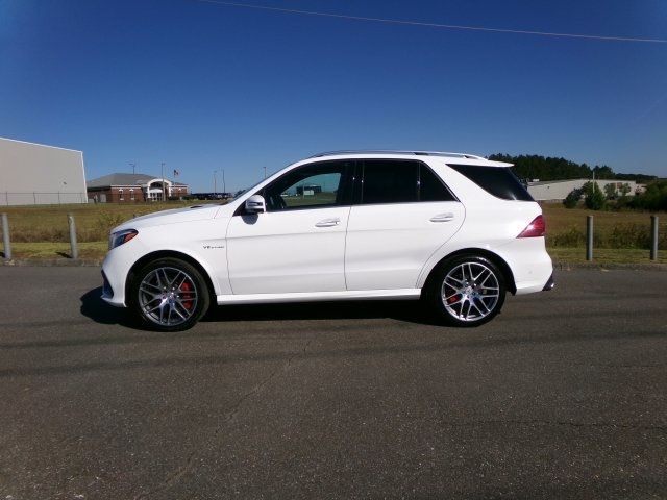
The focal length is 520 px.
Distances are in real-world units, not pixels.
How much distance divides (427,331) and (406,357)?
837 millimetres

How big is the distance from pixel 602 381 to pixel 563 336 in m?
1.18

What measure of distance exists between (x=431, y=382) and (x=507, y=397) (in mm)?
559

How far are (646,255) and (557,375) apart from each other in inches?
324

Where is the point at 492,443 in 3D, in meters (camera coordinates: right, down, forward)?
(0.94, 1.14, 3.09)

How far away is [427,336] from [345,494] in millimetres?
2737

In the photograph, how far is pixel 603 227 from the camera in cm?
1839

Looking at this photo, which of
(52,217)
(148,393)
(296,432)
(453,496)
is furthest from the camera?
(52,217)

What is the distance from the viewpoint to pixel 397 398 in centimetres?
373

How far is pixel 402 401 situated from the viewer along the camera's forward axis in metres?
3.67

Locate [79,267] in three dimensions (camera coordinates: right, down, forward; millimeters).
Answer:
(-4987, 338, 10266)

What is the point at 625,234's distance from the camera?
13.9m

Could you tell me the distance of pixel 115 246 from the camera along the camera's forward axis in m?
5.34

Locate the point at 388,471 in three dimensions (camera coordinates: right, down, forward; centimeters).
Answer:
(29, 119, 280)

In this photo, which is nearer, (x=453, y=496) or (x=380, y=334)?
(x=453, y=496)

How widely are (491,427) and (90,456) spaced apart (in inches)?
94.3

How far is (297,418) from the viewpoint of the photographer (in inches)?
135

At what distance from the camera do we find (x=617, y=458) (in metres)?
2.90

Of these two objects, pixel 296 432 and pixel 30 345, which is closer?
pixel 296 432

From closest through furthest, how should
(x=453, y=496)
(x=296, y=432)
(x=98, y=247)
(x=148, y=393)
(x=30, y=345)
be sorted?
(x=453, y=496) → (x=296, y=432) → (x=148, y=393) → (x=30, y=345) → (x=98, y=247)

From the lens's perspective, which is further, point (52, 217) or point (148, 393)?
point (52, 217)

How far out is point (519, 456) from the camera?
2.94 metres

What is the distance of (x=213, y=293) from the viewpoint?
5.37m
